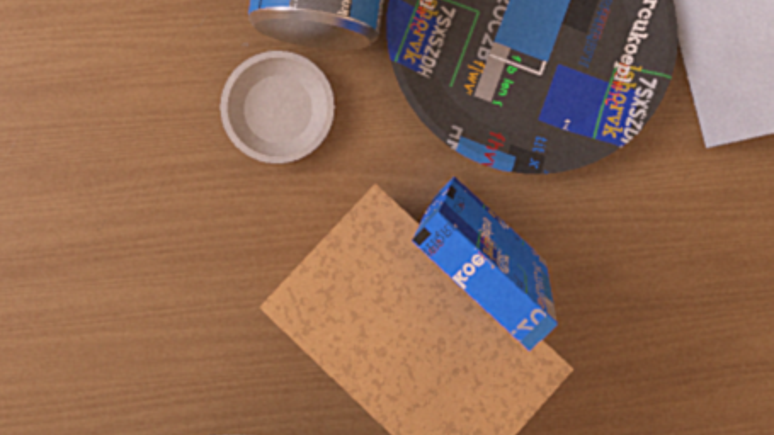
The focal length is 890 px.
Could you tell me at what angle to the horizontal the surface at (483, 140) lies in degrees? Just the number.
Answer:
30
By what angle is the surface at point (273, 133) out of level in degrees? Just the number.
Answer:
2
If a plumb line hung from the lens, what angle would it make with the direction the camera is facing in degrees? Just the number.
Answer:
4
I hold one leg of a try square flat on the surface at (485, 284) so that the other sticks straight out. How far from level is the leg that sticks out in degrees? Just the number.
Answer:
74
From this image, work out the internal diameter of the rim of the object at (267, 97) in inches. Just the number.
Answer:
2
